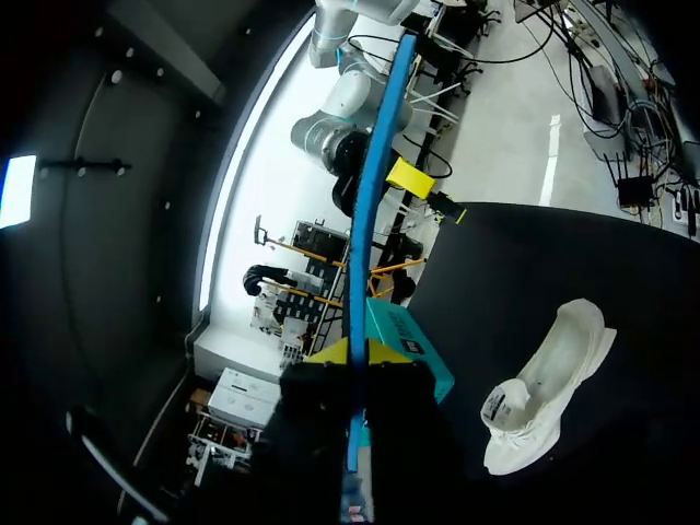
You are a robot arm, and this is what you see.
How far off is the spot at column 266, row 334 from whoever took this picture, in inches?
approx. 139.5 inches

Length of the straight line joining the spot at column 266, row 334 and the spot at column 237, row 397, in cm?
approx. 130.1 centimeters

